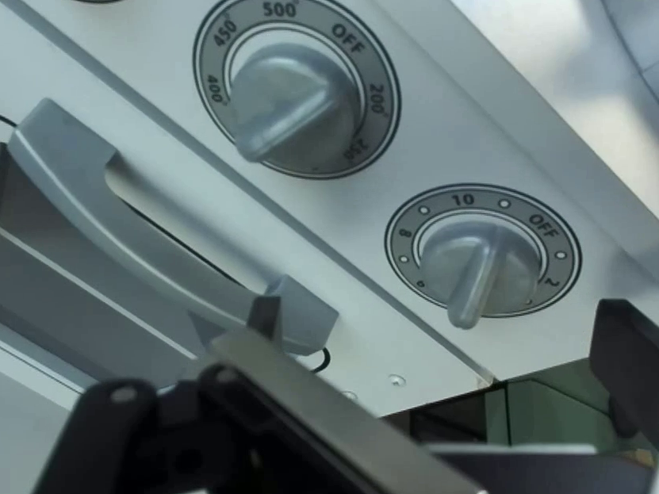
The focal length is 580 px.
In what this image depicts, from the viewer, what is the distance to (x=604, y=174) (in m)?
0.14

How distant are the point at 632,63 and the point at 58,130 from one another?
0.609 ft

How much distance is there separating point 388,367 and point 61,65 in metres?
0.16

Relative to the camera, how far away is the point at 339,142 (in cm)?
15.4

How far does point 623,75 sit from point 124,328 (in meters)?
0.26

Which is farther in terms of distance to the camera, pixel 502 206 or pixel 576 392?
pixel 576 392

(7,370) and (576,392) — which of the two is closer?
(7,370)

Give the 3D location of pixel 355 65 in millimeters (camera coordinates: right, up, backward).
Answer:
(7, 45, -144)

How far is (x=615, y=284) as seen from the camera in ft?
0.56

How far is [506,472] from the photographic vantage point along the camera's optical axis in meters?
0.09

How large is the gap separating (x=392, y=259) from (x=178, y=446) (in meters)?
0.10

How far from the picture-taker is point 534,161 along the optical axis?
0.487 ft

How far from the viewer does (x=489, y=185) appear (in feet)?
0.52

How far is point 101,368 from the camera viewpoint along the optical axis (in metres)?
0.37

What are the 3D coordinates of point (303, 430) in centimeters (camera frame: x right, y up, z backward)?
(-0.4, -2.8, -8.8)

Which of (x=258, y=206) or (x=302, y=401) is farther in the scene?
(x=258, y=206)

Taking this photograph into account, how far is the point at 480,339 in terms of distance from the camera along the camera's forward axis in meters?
0.21

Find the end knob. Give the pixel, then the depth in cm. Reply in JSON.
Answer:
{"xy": [482, 272], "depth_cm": 16.6}

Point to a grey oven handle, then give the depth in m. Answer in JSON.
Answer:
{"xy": [160, 241], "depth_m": 0.190}
